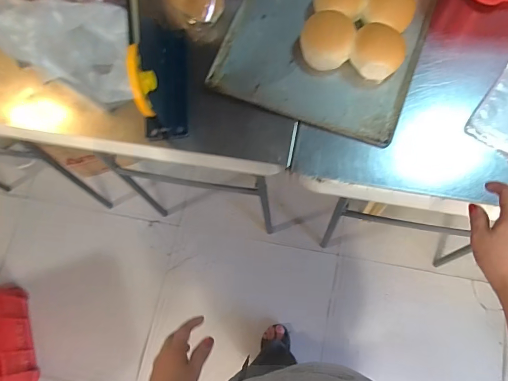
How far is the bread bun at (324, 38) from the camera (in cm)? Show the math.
Opposite edges: (327, 11), (327, 71)
Real span ≈ 10.2 cm
Span in the image = 71 - 11 = 60 px
Focal length ≈ 350 px
Depth = focal length × real span / span in the image = 350 × 10.2 / 60 = 59.5 cm
